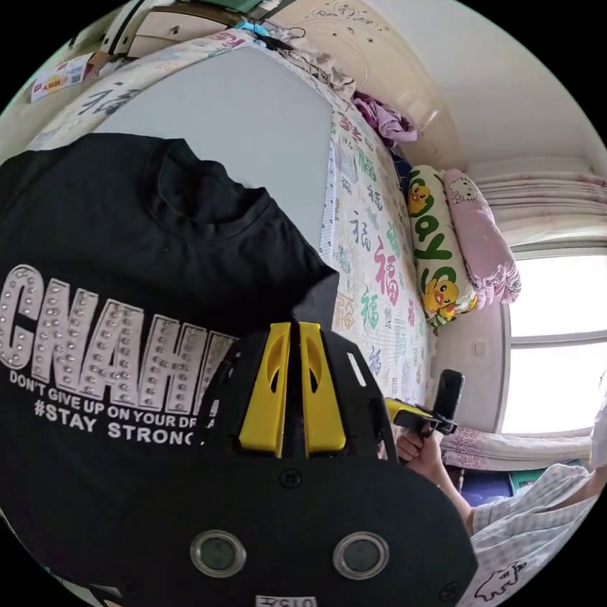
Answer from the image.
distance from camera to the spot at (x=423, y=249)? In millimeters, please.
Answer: approx. 917 millimeters
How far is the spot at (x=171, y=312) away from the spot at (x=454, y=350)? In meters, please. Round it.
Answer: approx. 1.57 meters
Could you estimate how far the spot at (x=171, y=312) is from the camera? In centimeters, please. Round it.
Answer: approx. 18 centimeters
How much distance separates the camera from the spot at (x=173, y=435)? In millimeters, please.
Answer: approx. 160 millimeters
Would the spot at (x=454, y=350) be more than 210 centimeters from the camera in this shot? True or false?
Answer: false
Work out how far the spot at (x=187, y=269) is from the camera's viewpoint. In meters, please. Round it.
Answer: approx. 0.20 meters
